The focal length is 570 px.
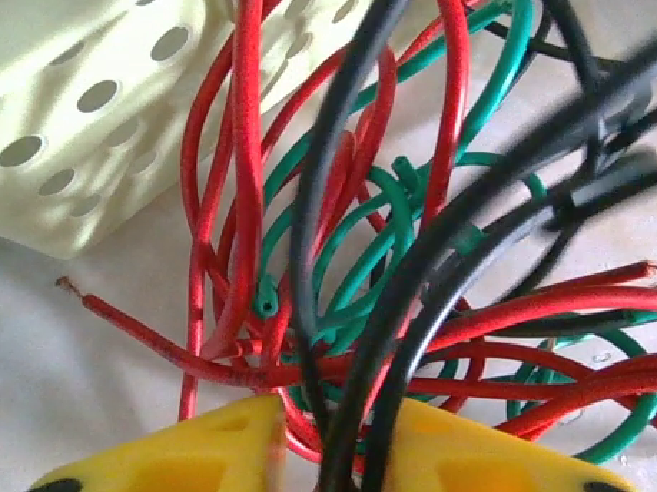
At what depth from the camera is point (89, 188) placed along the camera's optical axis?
0.111m

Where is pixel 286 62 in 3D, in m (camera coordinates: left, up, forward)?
(0.009, 0.042, 0.125)

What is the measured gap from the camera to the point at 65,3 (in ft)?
0.197

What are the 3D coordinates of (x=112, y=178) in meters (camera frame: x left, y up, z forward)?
(0.044, 0.014, 0.115)

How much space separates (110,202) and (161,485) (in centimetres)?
6.9

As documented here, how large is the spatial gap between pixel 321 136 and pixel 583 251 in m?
0.103

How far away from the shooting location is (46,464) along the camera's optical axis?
0.411ft

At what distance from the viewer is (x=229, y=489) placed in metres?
0.064

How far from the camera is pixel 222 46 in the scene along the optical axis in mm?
103

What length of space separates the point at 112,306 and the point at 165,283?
13 millimetres

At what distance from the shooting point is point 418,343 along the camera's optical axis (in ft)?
0.211

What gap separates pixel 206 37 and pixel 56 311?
77 millimetres

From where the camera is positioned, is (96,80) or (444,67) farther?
(444,67)

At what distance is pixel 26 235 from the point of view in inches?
4.27

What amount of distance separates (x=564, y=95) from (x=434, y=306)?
4.60 inches

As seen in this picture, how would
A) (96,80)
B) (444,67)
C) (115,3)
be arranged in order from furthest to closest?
1. (444,67)
2. (96,80)
3. (115,3)

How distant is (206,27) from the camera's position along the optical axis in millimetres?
95

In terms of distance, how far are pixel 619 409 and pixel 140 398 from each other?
112mm

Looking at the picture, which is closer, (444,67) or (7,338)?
(7,338)

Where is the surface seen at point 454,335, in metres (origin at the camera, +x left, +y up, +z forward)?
(-0.017, -0.012, 0.079)

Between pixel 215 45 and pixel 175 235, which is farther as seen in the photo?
pixel 175 235

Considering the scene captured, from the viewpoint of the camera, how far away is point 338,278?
13.8 cm

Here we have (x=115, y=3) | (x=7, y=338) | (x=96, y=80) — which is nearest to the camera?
(x=115, y=3)
